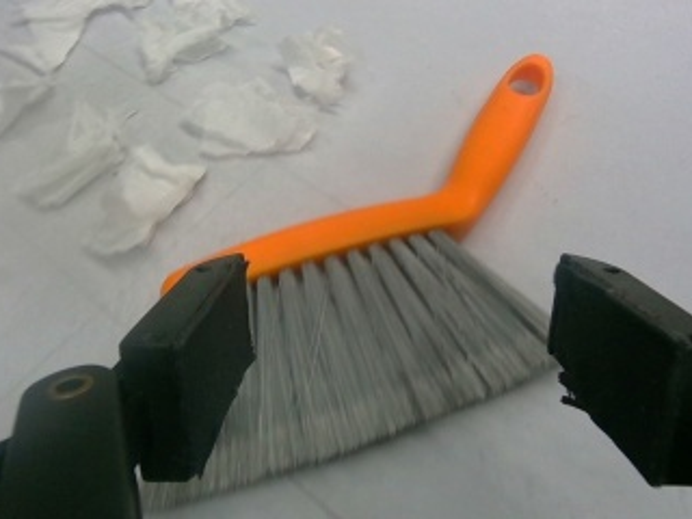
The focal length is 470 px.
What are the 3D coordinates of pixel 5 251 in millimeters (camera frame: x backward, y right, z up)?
(-191, -136, 3)

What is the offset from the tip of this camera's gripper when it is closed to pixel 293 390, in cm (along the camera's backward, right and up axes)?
(-4.4, -2.9, -3.7)

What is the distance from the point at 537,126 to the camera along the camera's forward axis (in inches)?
8.49

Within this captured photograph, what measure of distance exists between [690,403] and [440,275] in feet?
0.331

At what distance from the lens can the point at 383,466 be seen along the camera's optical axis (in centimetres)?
14.5

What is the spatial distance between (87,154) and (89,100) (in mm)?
40

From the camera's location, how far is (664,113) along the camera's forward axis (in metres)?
0.218

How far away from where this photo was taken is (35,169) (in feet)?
0.694

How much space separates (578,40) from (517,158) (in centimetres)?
9.5

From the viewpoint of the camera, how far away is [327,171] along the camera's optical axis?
206mm

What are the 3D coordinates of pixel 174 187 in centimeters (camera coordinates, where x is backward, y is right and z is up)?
(-19.9, -7.2, 3.0)

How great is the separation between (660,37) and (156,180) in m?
0.266

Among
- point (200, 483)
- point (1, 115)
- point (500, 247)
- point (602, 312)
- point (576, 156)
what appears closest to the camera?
point (602, 312)

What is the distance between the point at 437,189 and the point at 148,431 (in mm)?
157

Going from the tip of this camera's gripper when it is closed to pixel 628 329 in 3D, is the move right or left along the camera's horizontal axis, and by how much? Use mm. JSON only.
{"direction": "right", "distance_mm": 34}

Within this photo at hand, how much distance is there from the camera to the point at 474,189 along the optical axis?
0.182 metres

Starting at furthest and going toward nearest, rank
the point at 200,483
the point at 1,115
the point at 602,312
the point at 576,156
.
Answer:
the point at 1,115 → the point at 576,156 → the point at 200,483 → the point at 602,312

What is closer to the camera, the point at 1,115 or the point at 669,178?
the point at 669,178

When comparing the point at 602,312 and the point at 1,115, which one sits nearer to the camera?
the point at 602,312

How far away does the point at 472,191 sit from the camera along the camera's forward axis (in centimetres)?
18.1

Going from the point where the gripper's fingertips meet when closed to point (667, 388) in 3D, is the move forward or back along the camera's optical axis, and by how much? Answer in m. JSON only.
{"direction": "back", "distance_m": 0.046}

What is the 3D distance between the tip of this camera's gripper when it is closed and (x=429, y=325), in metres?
0.050

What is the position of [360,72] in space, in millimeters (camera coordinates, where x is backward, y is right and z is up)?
(-236, 7, 94)

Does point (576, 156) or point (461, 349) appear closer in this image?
point (461, 349)

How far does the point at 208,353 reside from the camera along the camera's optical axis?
7.8 cm

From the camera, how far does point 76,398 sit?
64mm

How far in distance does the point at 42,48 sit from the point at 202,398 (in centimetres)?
26.7
